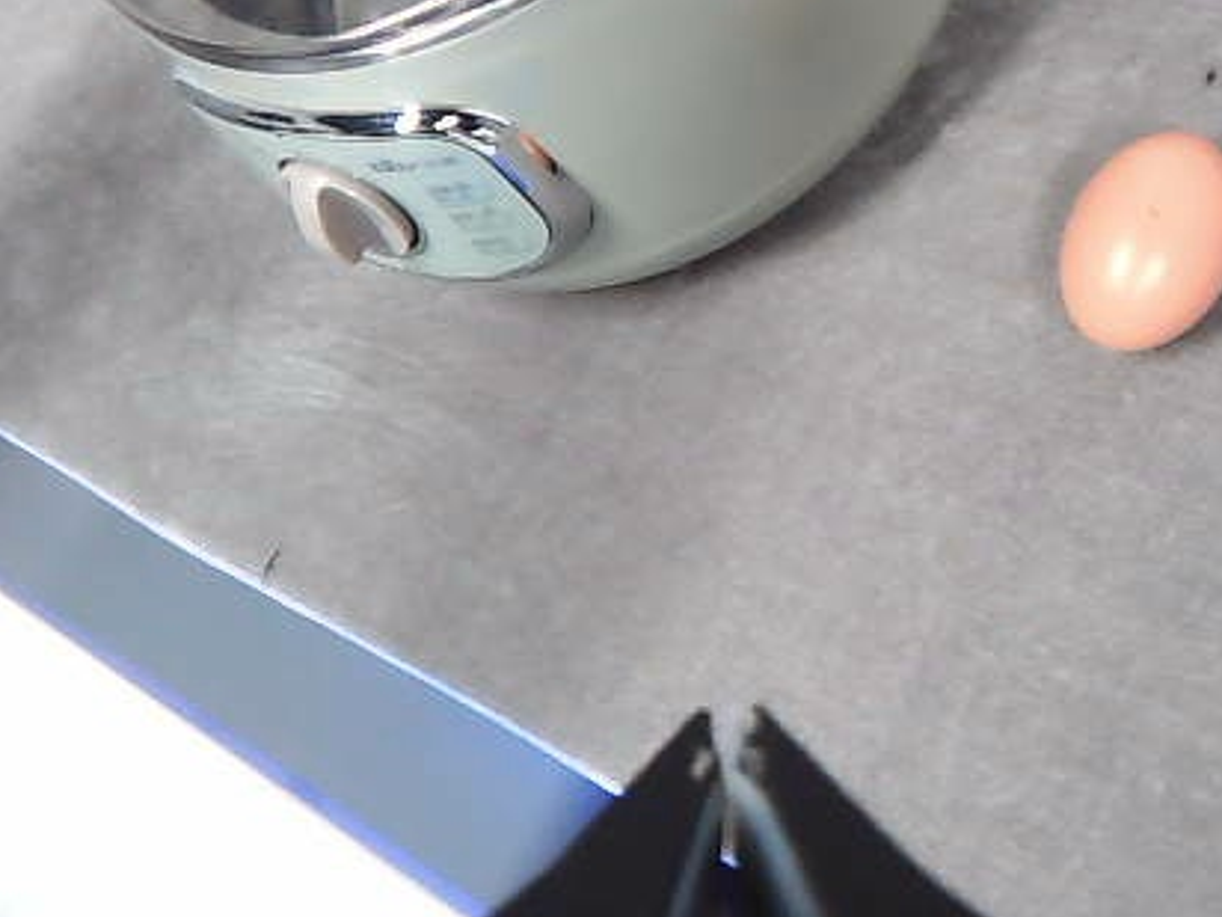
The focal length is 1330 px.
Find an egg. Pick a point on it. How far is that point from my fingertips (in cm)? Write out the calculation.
Where the fingertips would meet: at (731, 743), depth ≈ 13.4 cm
Egg: at (1155, 229), depth ≈ 33.7 cm
Ahead = object depth - fingertip depth = 33.7 - 13.4 = 20.3 cm
Right of the fingertips ≈ 10.6 cm
Down from the fingertips ≈ -9.0 cm
Straight-line distance = √(ahead² + right² + down²) = √(20.3² + 10.6² + (-9.0)²) = 24.6 cm
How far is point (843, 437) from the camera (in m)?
0.39
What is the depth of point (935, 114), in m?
0.41
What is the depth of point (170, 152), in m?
0.54
